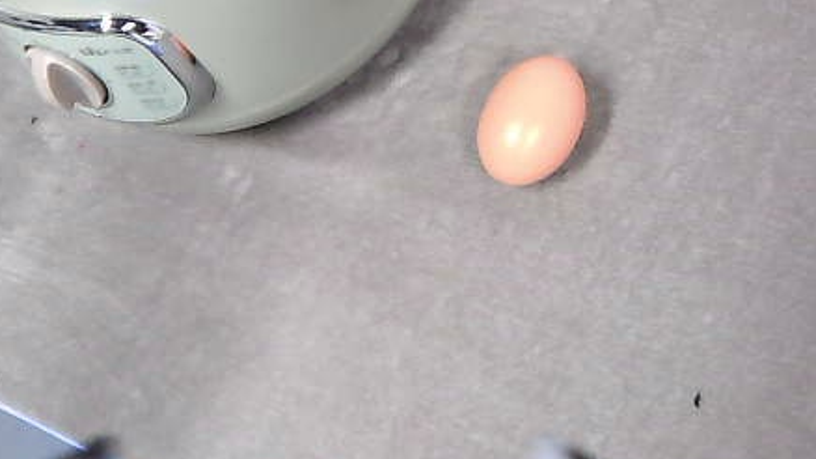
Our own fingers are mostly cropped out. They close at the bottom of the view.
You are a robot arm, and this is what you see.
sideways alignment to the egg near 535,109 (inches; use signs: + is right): +3.5
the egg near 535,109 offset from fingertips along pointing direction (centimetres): 24.7
